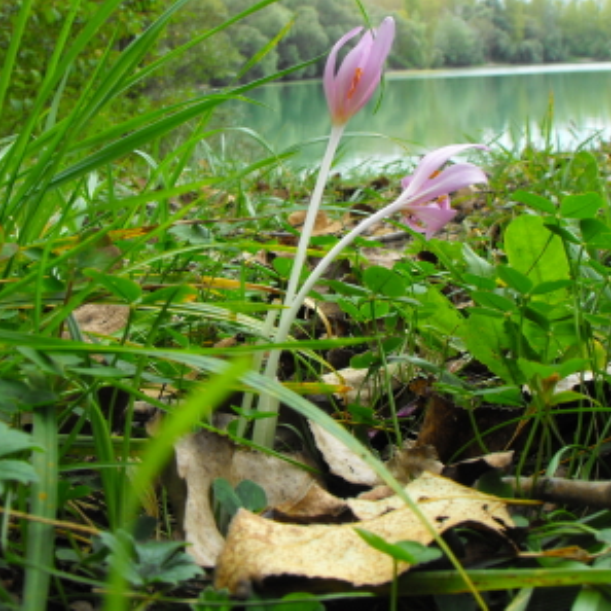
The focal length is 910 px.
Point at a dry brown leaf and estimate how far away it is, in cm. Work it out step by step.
Position in the image: (346, 544)
Edge pixels: (217, 570), (502, 502)
Size in the image = sqrt((502 - 217)**2 + (570 - 502)**2) = 293 px
Physical size ~ 8.7 cm
Distance from the camera = focal length * physical size / size in the image = 910 * 8.7 / 293 = 27.0 cm
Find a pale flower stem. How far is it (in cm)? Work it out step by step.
Position in the image: (293, 276)
Edge pixels: (243, 433), (338, 124)
Size in the image = sqrt((338 - 243)**2 + (433 - 124)**2) = 323 px
Physical size ~ 10.3 cm
Distance from the camera = focal length * physical size / size in the image = 910 * 10.3 / 323 = 29.0 cm
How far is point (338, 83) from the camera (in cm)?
30.3
